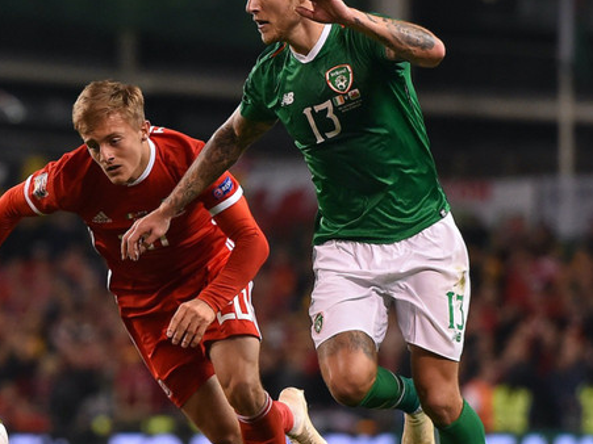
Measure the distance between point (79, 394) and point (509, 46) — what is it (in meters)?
30.5

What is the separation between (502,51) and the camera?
66.4 m

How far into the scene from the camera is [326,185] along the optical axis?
13.1 m

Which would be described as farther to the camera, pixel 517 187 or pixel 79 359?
pixel 517 187

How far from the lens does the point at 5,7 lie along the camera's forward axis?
5297 centimetres

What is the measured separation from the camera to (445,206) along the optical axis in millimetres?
13207

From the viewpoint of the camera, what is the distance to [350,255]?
42.5 feet

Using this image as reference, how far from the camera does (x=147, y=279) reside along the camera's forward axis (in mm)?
15086

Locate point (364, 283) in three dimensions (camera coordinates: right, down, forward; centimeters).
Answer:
(30, 27, 1284)

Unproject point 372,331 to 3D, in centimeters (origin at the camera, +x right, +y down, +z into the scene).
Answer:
(34, 48, 1275)

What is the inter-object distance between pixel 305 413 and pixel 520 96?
166ft

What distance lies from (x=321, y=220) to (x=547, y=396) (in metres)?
20.4

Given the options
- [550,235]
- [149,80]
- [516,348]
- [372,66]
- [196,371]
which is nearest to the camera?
[372,66]

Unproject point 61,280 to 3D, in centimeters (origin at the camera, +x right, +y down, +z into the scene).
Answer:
(-370, 92, 4558)

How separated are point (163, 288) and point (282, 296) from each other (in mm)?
27612

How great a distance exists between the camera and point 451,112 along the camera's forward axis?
214 ft

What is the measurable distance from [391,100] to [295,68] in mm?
456

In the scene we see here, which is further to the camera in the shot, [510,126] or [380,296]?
[510,126]

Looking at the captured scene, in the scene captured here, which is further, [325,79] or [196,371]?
[196,371]

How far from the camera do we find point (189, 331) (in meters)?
12.6

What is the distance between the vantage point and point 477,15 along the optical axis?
216 ft

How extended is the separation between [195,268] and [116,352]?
984 inches

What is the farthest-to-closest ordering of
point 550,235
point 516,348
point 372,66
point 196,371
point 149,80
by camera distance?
point 149,80, point 550,235, point 516,348, point 196,371, point 372,66
